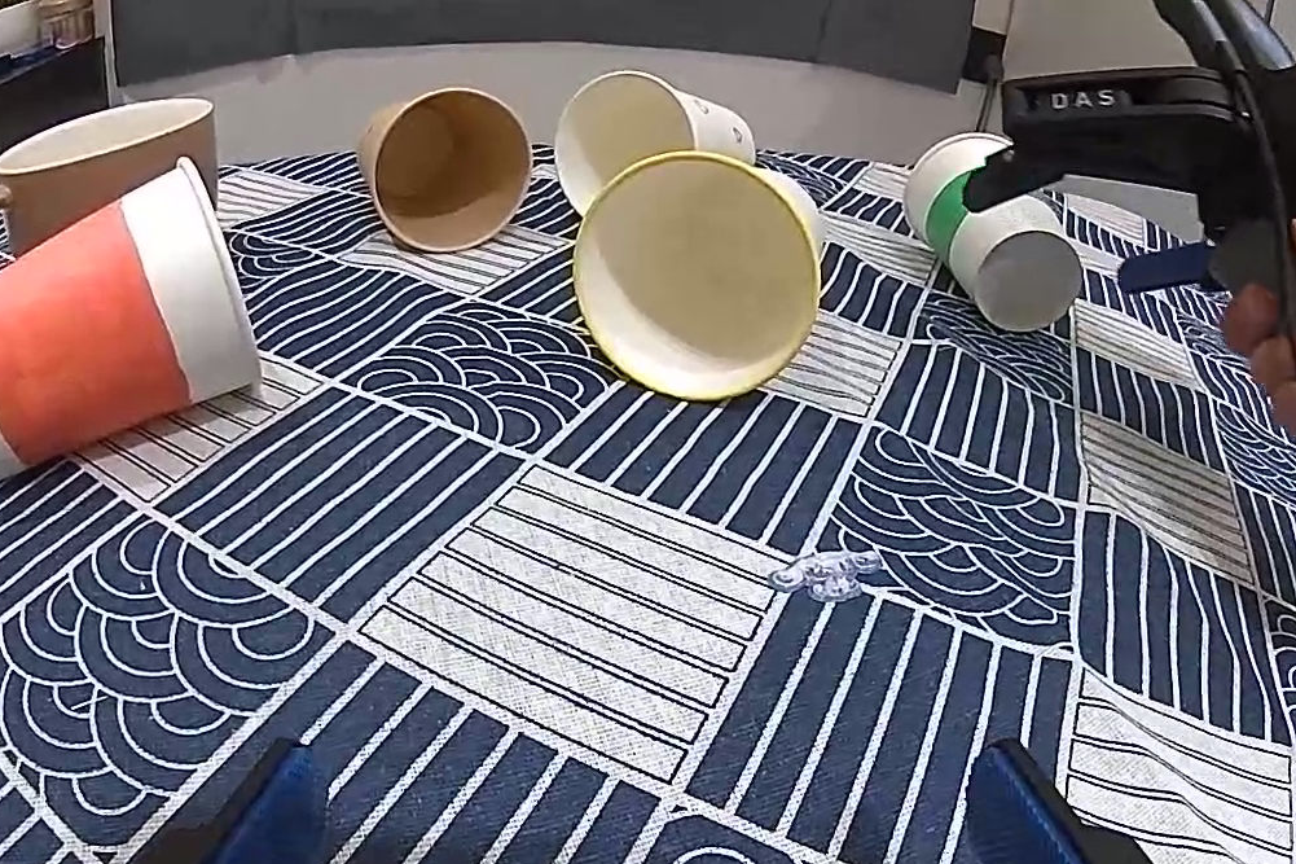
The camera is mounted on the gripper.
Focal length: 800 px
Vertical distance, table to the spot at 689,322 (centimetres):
2.0
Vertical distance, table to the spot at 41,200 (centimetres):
5.5
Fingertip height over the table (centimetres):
1.8
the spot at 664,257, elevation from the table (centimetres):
3.8
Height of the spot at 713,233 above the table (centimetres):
5.0
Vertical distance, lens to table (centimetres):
12.9
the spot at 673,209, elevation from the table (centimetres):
5.5
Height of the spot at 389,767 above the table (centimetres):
0.0
